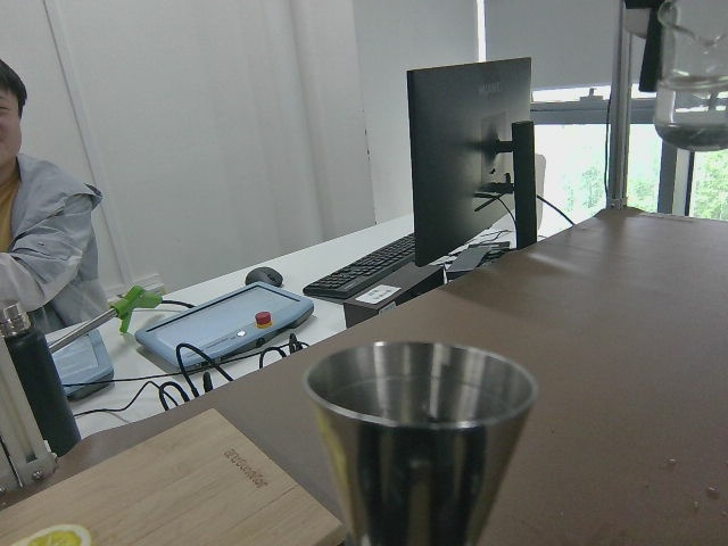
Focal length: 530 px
From the camera, how far is the spot at pixel 445,72?
[A] 0.86 metres
[B] 0.45 metres
[A]
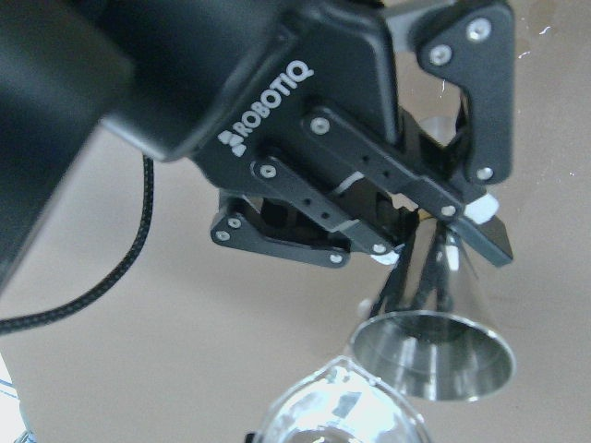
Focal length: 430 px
From the camera, how far is the spot at pixel 301,33?
[A] 0.19 metres
[B] 0.07 metres
[C] 0.11 metres
[D] 0.04 metres
[C]
